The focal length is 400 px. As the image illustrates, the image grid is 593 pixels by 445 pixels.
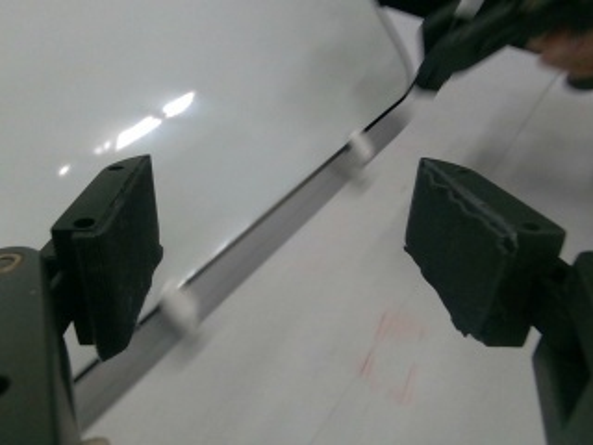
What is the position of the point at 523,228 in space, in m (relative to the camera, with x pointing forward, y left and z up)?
(0.079, -0.042, -0.001)

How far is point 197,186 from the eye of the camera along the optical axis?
21.7 cm

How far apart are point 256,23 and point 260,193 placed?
0.115 m

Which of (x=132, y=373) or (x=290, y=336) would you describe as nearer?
(x=132, y=373)

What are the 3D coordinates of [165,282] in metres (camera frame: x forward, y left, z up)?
(0.196, 0.066, -0.030)

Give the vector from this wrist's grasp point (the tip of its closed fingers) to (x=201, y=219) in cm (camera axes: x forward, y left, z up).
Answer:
(10.7, 4.7, -0.3)

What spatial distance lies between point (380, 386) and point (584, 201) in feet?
0.766

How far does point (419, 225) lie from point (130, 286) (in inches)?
2.93

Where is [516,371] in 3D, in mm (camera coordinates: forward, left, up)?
(229, -119, -81)

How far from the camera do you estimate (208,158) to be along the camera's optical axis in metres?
0.224

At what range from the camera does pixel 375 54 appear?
1.069 feet

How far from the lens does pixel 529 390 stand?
8.79 inches

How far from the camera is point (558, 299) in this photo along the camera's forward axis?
0.256 feet

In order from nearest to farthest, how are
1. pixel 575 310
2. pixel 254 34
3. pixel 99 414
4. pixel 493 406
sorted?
1. pixel 575 310
2. pixel 99 414
3. pixel 493 406
4. pixel 254 34

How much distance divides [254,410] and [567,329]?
159mm

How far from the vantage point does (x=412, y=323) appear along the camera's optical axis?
24.1 cm

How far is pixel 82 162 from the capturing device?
0.183 meters

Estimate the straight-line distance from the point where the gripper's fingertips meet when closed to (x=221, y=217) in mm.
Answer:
120

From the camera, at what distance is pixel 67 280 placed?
7.4 centimetres

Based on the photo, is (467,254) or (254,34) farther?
(254,34)

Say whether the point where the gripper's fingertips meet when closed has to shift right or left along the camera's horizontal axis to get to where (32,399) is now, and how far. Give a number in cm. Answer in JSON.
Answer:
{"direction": "left", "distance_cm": 2.7}

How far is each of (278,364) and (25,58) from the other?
7.69 inches

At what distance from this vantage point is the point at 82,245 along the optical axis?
7.1cm

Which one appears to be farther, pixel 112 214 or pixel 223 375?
pixel 223 375

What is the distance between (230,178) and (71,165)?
0.084 m

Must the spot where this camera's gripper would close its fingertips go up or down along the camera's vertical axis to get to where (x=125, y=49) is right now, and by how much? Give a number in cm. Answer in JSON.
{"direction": "up", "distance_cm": 8.7}

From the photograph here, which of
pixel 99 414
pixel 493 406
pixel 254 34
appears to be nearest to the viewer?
pixel 99 414
